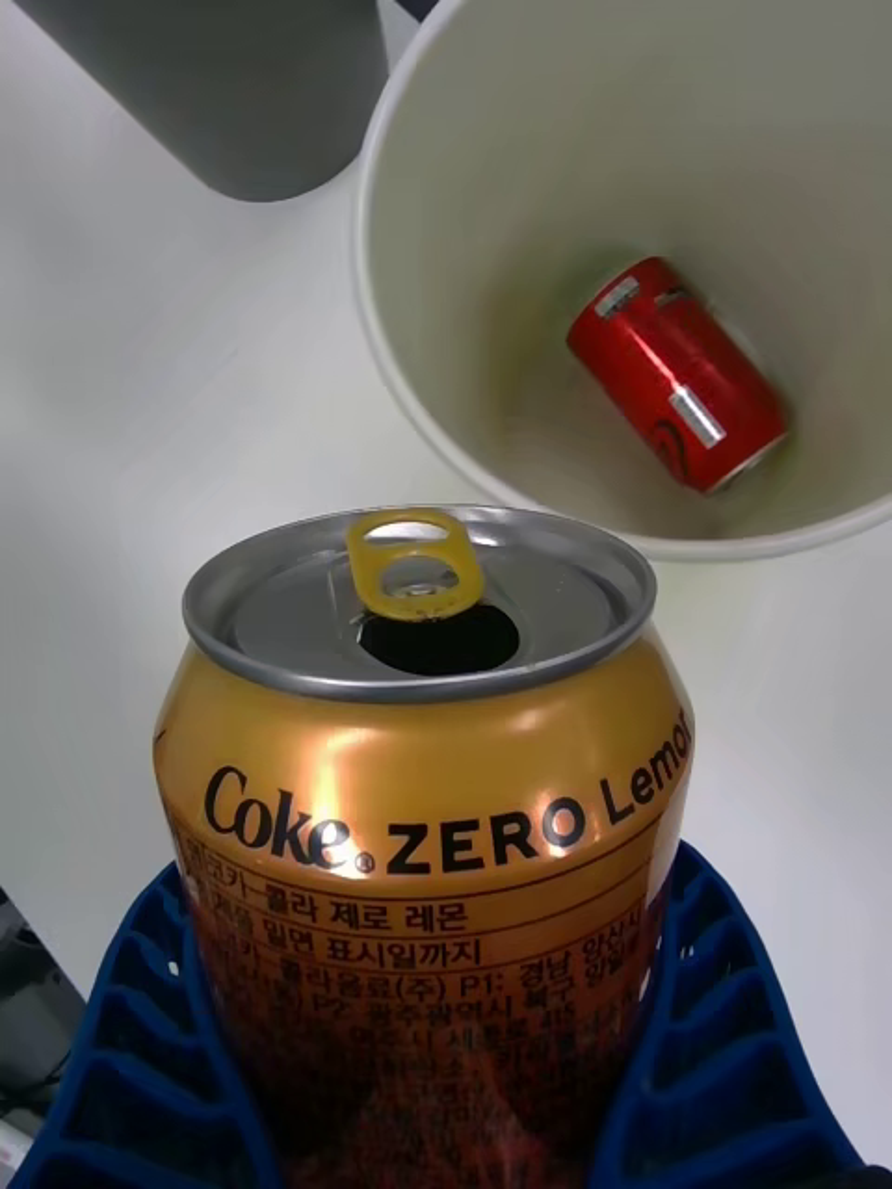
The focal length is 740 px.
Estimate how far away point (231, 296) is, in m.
0.49
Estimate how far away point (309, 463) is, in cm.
47.5
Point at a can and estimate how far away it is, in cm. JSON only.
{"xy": [688, 391], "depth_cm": 35.6}
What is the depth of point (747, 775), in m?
0.41
